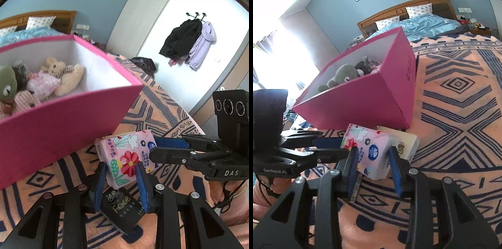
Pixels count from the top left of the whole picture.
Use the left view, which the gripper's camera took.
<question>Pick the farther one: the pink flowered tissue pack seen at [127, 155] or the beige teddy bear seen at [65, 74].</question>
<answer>the beige teddy bear</answer>
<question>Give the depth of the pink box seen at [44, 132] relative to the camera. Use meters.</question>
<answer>Somewhere near 0.081 meters.</answer>
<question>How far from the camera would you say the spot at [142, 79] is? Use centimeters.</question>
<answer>I'd estimate 42.9 centimeters.</answer>
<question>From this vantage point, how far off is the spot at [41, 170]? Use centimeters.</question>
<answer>Around 11.8 centimeters.</answer>
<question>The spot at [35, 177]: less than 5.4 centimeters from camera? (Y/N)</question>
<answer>N</answer>
